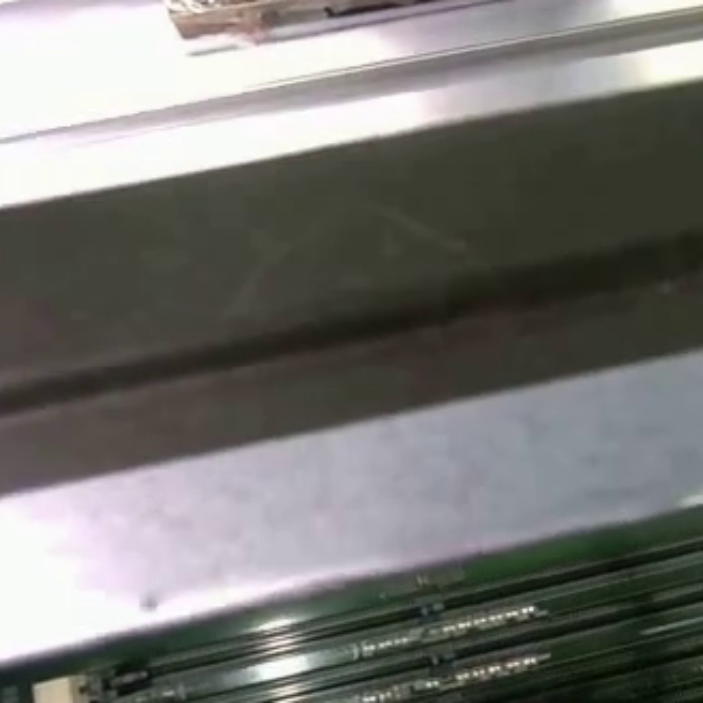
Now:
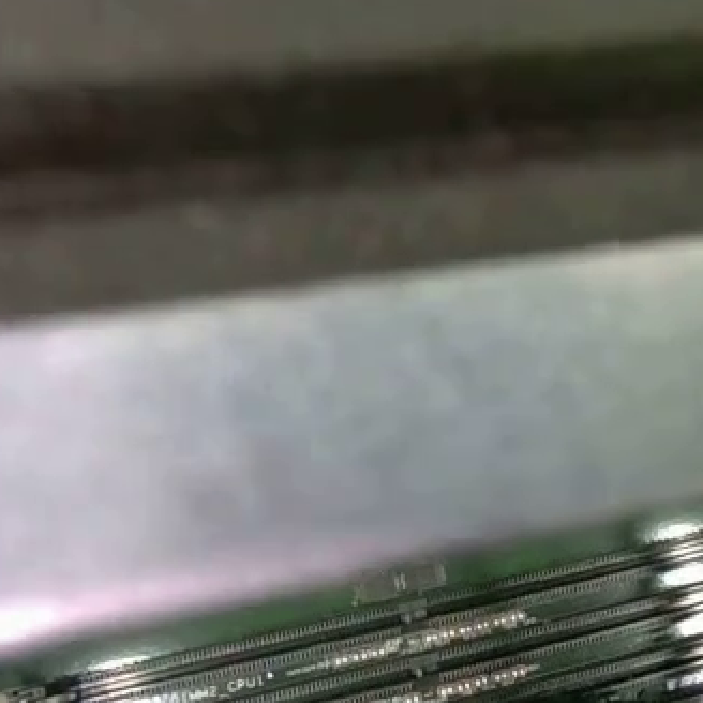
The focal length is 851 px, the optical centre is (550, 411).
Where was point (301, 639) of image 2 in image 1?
[334, 628]
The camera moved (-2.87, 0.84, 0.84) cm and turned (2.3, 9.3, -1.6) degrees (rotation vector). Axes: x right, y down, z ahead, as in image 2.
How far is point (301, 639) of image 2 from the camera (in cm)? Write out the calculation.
Same point in image 1: (334, 628)
Lens distortion: small
With the camera's turn undone = (334, 628) rotated by (-2.3, -9.3, 1.6) degrees = (169, 670)
Disparity in x = 169 − 301 = -132 px
Pixels from centre = 169 − 550 = -381 px
Depth = (focal length × move right − pixels from centre × move ahead) ÷ disparity = (851 × (-2.87) − (-381) × 0.84) ÷ (-132) = (-2442.37 − (-320.04)) ÷ (-132) = -2122.33 ÷ (-132) = 16.1 cm
